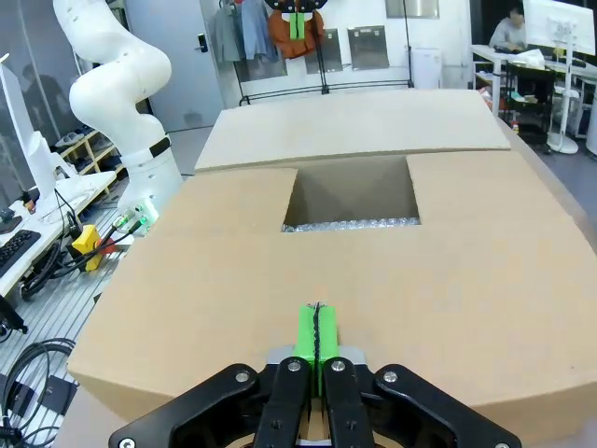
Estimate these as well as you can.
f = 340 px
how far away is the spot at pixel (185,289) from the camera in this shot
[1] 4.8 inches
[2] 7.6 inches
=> 2
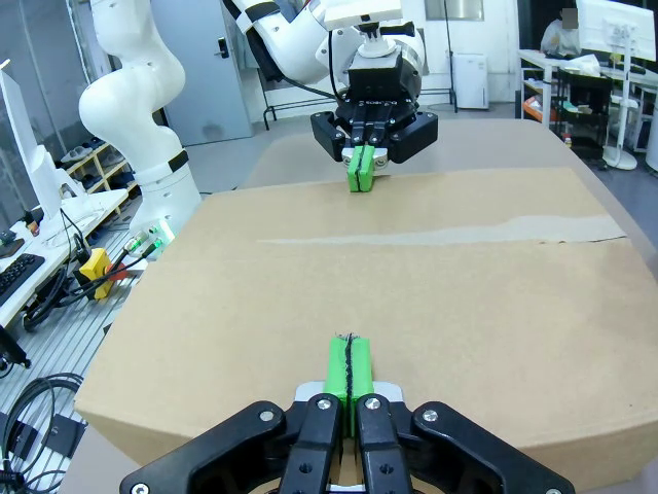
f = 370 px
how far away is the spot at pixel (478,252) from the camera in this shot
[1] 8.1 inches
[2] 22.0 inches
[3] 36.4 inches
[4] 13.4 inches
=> 1
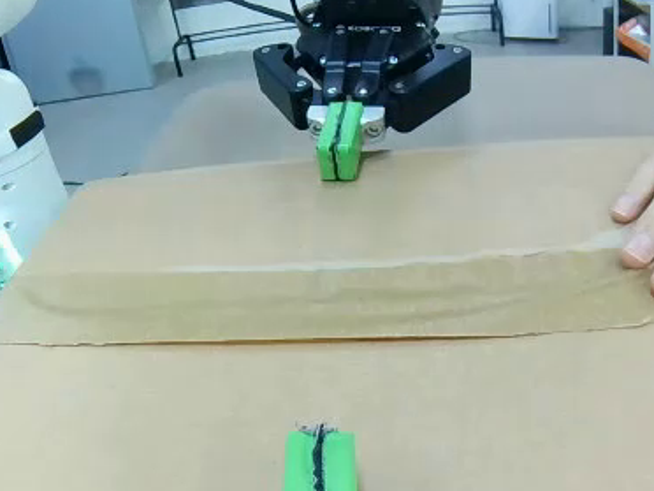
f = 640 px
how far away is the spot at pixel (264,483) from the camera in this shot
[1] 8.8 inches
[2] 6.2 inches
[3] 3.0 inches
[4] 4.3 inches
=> 2
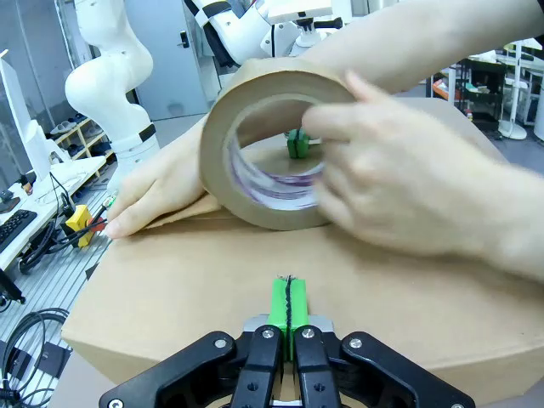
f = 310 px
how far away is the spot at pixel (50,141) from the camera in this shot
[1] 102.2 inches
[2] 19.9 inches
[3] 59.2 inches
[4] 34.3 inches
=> 4
